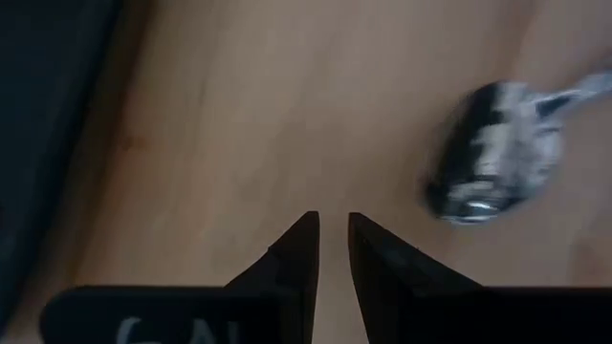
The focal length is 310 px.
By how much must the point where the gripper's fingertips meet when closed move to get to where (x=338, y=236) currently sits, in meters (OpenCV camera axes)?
(0.002, 0.004, 0.007)

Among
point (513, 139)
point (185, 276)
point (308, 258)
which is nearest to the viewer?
point (308, 258)

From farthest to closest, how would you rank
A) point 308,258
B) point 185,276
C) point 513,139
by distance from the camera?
1. point 185,276
2. point 513,139
3. point 308,258

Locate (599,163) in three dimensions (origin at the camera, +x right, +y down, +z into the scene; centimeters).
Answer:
(10.6, -0.4, 11.2)

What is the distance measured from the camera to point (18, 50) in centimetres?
11.3

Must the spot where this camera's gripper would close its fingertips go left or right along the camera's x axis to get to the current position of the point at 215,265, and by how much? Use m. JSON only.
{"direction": "left", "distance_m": 0.046}

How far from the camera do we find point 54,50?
0.345ft

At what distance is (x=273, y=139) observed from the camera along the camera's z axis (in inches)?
4.54

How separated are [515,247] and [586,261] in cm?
2.7

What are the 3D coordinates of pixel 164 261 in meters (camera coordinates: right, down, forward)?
(-0.056, 0.034, 0.120)

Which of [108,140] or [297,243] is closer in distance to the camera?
[297,243]

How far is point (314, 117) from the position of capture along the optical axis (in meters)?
0.114

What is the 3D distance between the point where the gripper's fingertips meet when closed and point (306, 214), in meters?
0.015

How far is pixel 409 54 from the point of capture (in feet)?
0.366

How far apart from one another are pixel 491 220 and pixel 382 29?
81mm

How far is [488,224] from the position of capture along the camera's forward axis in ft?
0.376

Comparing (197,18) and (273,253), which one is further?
(197,18)

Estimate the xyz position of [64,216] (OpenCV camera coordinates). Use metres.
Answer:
(-0.095, 0.016, 0.120)

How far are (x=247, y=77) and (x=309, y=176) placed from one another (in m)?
0.043

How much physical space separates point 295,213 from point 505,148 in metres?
0.074

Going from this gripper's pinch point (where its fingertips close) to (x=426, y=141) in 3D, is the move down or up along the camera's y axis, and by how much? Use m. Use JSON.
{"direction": "up", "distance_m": 0.031}

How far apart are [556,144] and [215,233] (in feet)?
0.428

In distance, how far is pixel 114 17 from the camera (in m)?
0.110

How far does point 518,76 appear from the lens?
0.111 m

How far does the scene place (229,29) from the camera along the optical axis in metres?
0.113

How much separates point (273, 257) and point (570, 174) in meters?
0.114

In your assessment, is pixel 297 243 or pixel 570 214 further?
pixel 570 214
